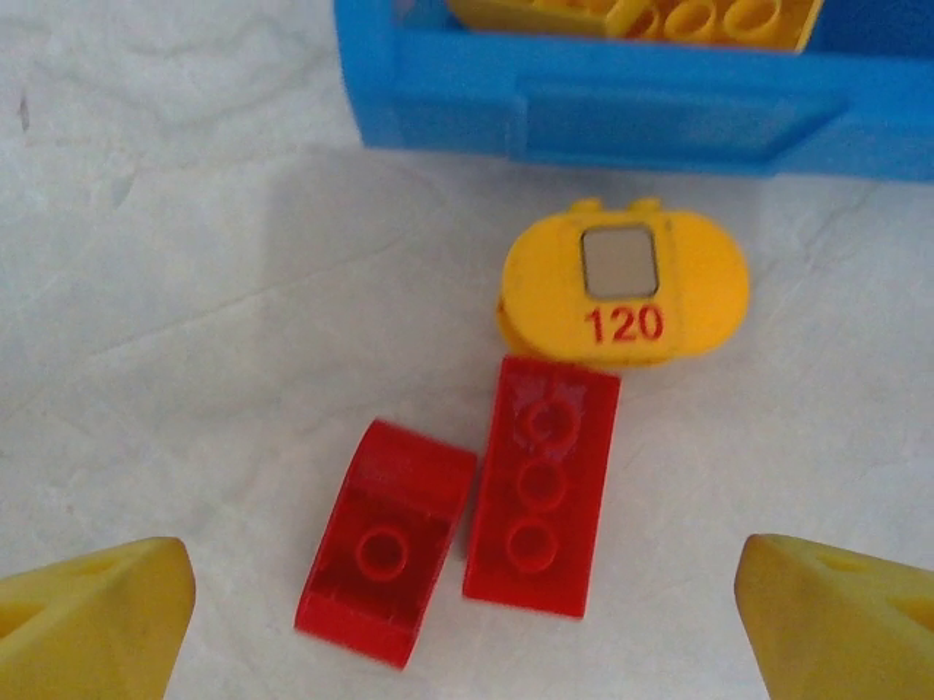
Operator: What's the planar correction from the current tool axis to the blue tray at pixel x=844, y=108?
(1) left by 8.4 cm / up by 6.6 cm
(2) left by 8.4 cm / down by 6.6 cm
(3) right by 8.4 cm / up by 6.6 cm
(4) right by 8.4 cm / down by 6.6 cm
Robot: 3
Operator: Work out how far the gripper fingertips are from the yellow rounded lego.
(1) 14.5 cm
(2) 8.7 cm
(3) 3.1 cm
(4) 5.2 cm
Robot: 2
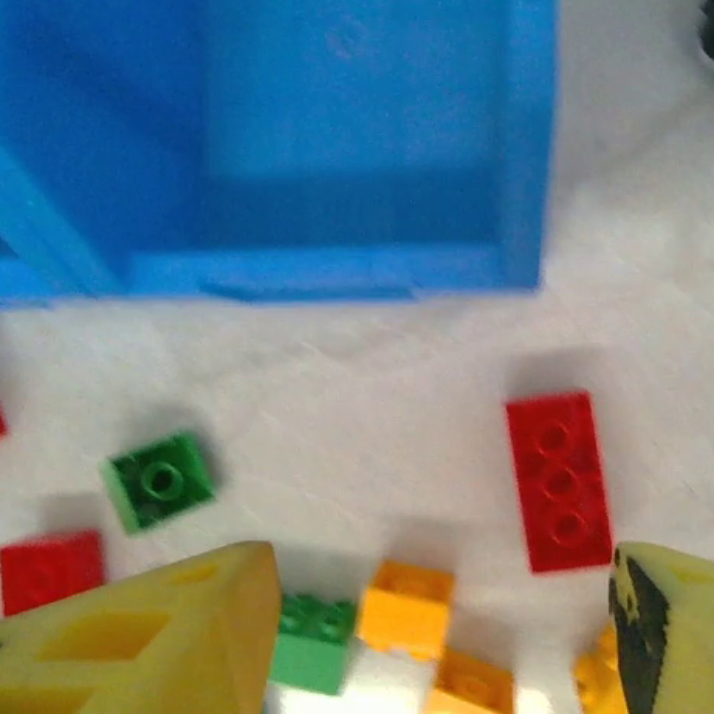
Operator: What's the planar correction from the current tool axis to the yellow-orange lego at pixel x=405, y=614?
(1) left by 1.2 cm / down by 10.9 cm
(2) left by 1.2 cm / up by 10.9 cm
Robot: 1
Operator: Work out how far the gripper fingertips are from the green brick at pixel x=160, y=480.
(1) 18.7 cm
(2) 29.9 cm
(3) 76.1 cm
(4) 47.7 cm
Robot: 1
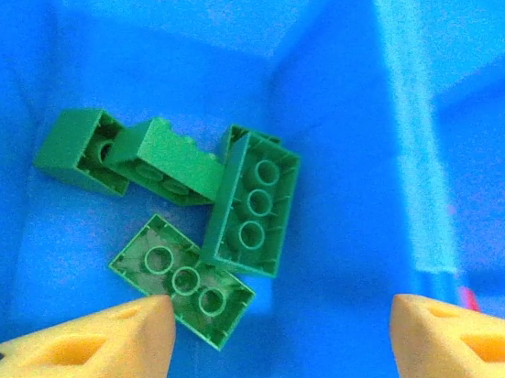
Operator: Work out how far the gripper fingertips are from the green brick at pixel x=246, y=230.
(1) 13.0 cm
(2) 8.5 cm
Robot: 2
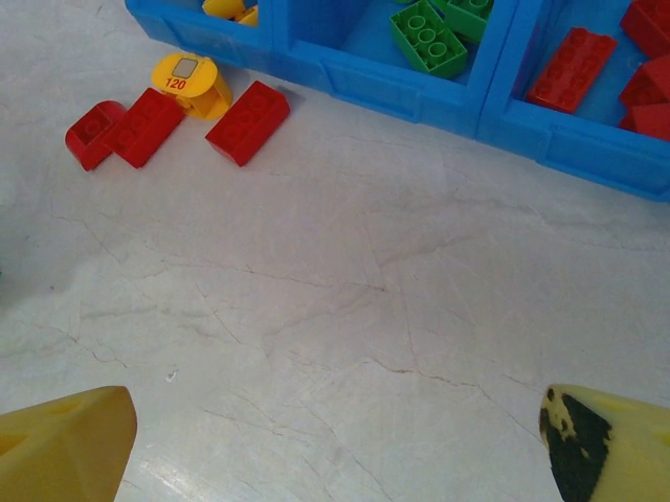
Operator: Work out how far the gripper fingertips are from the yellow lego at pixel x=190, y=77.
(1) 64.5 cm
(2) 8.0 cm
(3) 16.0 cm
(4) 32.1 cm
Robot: 4
